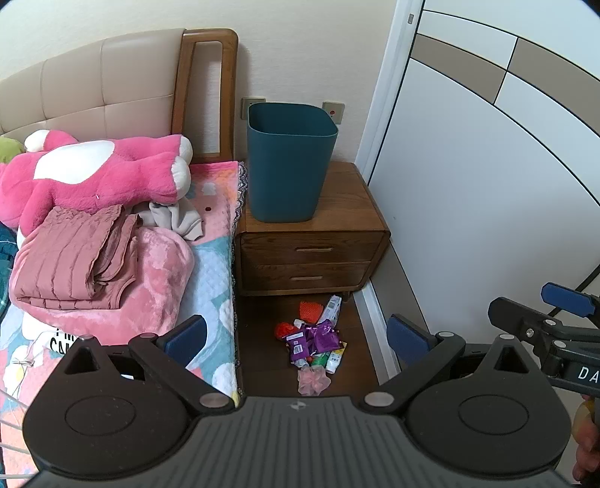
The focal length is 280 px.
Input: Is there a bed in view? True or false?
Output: true
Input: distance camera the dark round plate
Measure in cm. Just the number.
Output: no dark round plate in this image
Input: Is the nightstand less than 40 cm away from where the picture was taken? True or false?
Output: false
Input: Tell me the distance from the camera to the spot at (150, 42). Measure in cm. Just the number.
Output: 57.7
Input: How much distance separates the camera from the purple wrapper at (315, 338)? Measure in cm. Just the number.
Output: 111.7
